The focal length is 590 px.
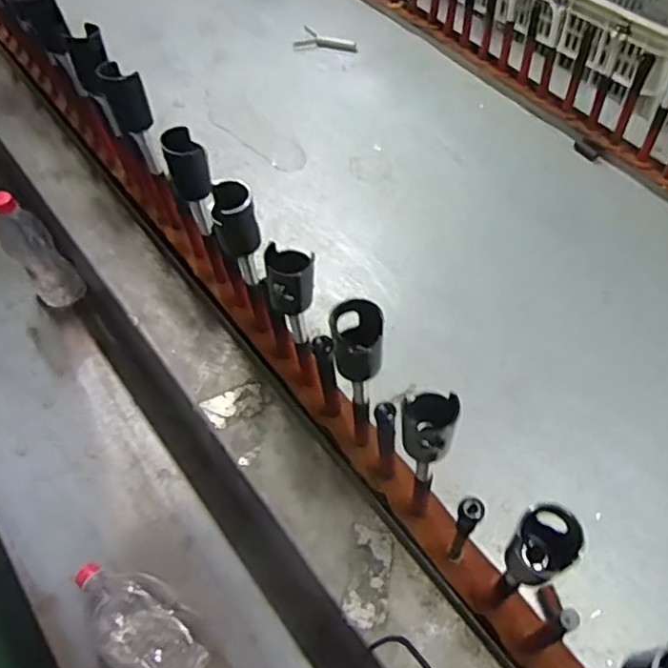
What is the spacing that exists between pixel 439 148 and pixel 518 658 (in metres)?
0.791

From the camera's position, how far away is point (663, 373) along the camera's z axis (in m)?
0.727

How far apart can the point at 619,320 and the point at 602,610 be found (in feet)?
1.304

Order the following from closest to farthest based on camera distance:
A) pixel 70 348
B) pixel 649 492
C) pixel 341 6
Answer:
1. pixel 649 492
2. pixel 70 348
3. pixel 341 6

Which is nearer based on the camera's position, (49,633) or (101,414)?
(49,633)

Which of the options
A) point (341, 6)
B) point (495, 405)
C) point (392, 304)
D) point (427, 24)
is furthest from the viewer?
point (341, 6)

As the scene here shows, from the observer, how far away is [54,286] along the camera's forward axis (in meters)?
1.095

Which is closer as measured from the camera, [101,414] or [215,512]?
[215,512]

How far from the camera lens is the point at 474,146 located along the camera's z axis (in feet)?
3.308

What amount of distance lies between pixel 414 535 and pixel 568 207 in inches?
23.29

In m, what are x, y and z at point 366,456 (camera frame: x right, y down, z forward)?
(0.040, 0.136, 0.648)

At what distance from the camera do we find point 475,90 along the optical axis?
1.103 m

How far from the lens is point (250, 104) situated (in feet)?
3.618

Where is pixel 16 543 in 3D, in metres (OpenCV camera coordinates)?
(-0.429, 0.291, 0.873)

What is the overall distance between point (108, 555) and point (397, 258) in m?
0.571

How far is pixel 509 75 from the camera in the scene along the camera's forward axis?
3.511 feet

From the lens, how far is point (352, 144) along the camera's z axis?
3.331ft

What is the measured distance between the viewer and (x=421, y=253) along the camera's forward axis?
857mm

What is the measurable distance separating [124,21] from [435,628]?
128.0 cm

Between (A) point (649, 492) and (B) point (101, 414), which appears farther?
(B) point (101, 414)

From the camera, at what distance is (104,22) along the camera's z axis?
127.6 cm

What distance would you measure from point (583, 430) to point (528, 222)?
1.186 feet

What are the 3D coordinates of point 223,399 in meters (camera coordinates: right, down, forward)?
(-0.128, 0.081, 0.736)
